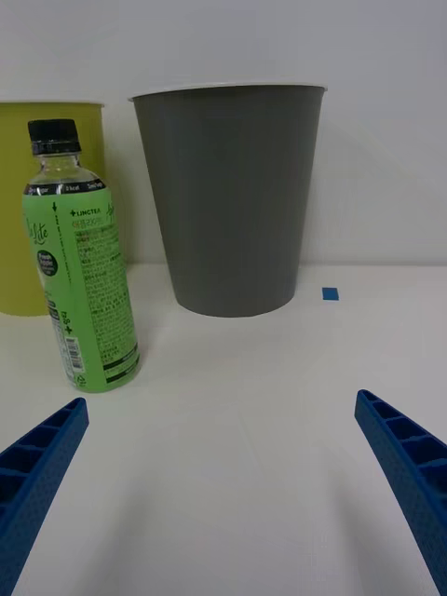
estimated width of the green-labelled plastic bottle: 60 mm
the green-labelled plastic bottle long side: 206 mm
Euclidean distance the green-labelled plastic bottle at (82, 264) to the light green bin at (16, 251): 201 mm
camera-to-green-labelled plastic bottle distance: 258 mm
